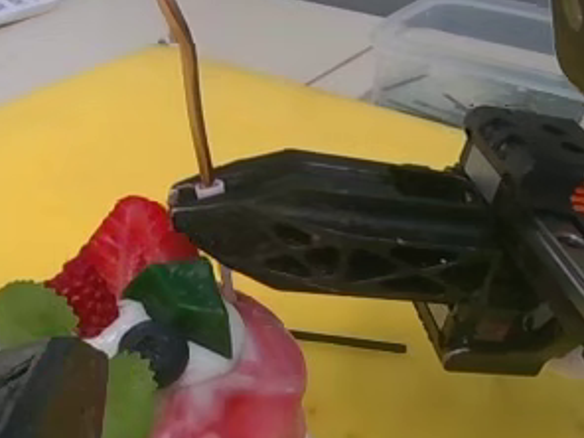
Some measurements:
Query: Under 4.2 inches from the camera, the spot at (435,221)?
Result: no
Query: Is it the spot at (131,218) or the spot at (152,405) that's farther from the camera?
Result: That would be the spot at (131,218).
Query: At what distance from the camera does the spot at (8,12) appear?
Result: About 26.3 inches from the camera.
